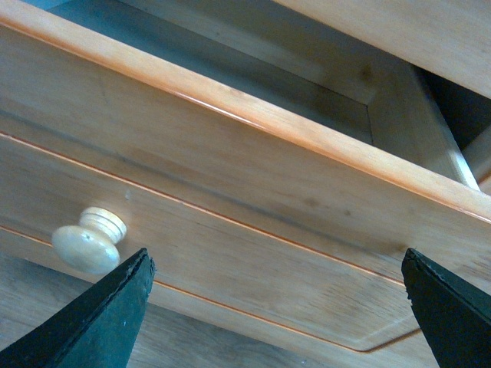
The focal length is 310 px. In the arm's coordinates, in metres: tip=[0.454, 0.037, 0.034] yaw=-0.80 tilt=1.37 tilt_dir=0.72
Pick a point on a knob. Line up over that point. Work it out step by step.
Knob: at (89, 240)
Spot straight below the gripper: (269, 256)
Gap right in the image ≈ -0.061 m
Gap up in the image ≈ 0.009 m
Image right, in the arm's axes = (cos(yaw), sin(yaw)) = (cos(-0.80), sin(-0.80)) = (0.697, -0.717)
Image up, in the arm's axes = (-sin(yaw), cos(yaw)) = (0.717, 0.697)
Move = gap right × image right + gap up × image up = -0.061 × (0.697, -0.717) + 0.009 × (0.717, 0.697) = (-0.036, 0.050) m
Target = tip + move = (0.454, 0.037) + (-0.036, 0.050) = (0.418, 0.087) m
Length of the move = √((-0.036)² + 0.050²) = 0.062 m
Lined up before the move (within 0.02 m)? 0.062 ≥ 0.02, so no
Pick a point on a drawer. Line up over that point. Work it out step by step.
Drawer: at (268, 215)
Spot straight below the gripper: (269, 256)
Gap right in the image ≈ -0.004 m
Gap up in the image ≈ 0.008 m
Image right, in the arm's axes = (cos(yaw), sin(yaw)) = (cos(-0.80), sin(-0.80)) = (0.697, -0.717)
Image up, in the arm's axes = (-sin(yaw), cos(yaw)) = (0.717, 0.697)
Move = gap right × image right + gap up × image up = -0.004 × (0.697, -0.717) + 0.008 × (0.717, 0.697) = (0.003, 0.008) m
Target = tip + move = (0.454, 0.037) + (0.003, 0.008) = (0.457, 0.045) m
Length of the move = √(0.003² + 0.008²) = 0.009 m
Lined up before the move (within 0.02 m)? 0.009 < 0.02, so yes
